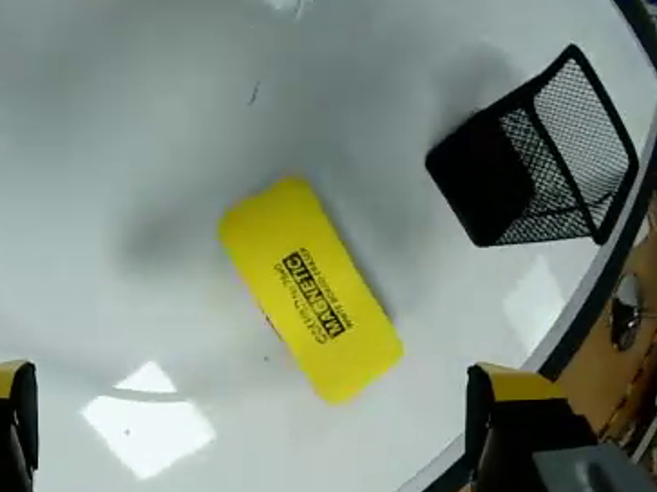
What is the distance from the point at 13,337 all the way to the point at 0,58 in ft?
0.598

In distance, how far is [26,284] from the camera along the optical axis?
16.2cm

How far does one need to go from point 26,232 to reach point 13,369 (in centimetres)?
13.4

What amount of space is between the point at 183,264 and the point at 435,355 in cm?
15.8

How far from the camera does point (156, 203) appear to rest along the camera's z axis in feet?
0.607

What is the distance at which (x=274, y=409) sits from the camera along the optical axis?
197 millimetres

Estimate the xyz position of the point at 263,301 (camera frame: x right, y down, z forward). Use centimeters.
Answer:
(-2.9, 2.6, 17.3)

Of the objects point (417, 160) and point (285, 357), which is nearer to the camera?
point (285, 357)

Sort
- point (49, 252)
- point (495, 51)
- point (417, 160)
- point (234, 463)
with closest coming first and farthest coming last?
point (49, 252) < point (234, 463) < point (417, 160) < point (495, 51)

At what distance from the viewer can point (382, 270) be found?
0.218 m

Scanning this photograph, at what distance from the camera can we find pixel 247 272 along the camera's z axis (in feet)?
0.562

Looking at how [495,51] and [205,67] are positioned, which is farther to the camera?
[495,51]

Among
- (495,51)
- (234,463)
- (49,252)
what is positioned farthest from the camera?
(495,51)

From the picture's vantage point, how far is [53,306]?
0.166m

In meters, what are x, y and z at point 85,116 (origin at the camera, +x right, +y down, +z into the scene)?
(-0.135, -0.072, 0.175)

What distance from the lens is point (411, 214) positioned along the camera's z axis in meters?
0.225

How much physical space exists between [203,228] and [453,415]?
0.197m

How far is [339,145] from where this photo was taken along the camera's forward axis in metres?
0.215

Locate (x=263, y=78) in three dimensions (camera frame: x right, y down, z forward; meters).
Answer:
(-0.036, -0.097, 0.204)

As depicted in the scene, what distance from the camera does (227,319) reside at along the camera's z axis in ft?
0.632

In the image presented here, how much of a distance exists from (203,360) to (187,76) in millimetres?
160

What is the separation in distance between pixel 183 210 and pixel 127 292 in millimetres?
53

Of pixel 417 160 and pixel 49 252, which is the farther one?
pixel 417 160
